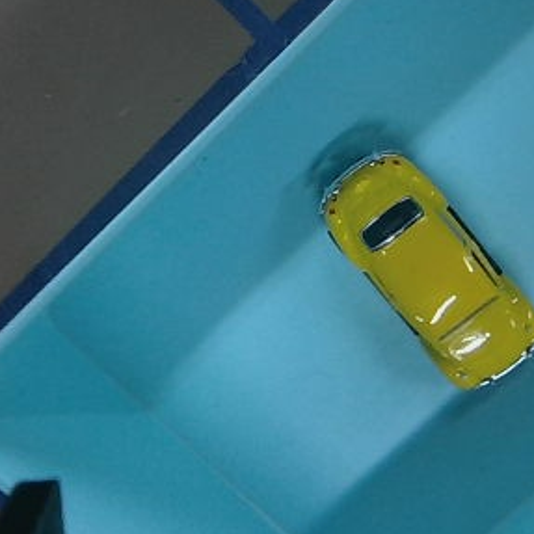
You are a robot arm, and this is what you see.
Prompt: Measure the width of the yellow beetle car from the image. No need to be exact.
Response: 4 cm

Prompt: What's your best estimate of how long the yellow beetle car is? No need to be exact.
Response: 10 cm

